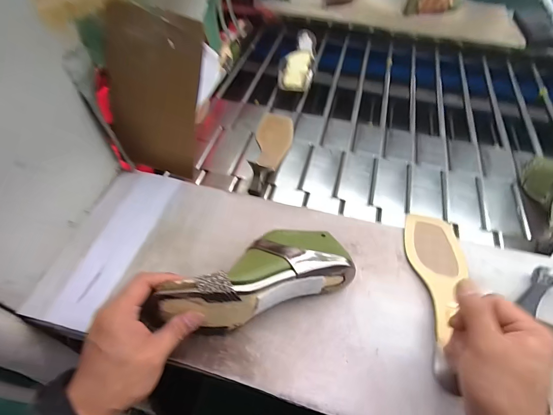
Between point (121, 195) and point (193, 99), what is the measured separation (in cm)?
17.9

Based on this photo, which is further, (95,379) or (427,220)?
(427,220)

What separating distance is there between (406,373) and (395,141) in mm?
466

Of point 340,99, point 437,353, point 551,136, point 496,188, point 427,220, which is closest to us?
point 437,353

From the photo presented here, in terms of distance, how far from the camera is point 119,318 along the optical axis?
29.4 cm

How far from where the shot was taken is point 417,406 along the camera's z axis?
329 millimetres

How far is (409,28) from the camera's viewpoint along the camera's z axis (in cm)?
95.2

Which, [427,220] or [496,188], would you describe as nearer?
[427,220]

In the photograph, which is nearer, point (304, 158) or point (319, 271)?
point (319, 271)

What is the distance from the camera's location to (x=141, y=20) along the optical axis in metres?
0.386

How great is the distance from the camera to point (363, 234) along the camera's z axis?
45.6 centimetres

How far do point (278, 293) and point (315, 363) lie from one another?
0.092 m

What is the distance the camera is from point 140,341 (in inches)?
11.58

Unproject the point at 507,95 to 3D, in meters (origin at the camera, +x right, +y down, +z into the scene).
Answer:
(0.573, -0.277, 0.791)

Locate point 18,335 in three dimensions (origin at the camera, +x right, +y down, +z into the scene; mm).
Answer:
(-296, 147, 364)

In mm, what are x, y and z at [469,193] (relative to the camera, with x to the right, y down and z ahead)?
(355, -27, 584)

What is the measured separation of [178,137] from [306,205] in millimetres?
239

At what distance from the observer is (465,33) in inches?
35.22

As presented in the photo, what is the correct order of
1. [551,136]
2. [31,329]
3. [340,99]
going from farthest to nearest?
[340,99]
[551,136]
[31,329]

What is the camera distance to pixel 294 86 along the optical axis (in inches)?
28.41

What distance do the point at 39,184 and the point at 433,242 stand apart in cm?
50.3

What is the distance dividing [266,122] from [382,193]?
0.936ft

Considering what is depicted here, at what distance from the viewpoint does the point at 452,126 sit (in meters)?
0.707
